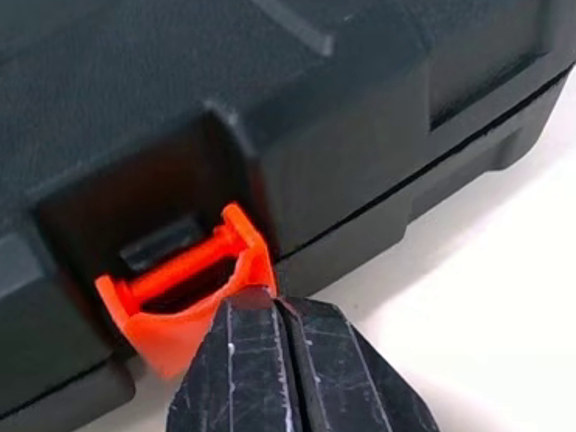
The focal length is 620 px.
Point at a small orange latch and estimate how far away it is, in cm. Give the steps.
Pixel: (168, 339)
Edge pixels: (125, 333), (267, 253)
Size in pixels = √((267 − 125)² + (333 − 253)²) = 163 px
True size ≈ 2.7 cm
Depth = focal length × true size ÷ size in pixels = 620 × 2.7 ÷ 163 = 10.3 cm
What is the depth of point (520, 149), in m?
0.148
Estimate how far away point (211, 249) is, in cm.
10.0
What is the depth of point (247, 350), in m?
0.075
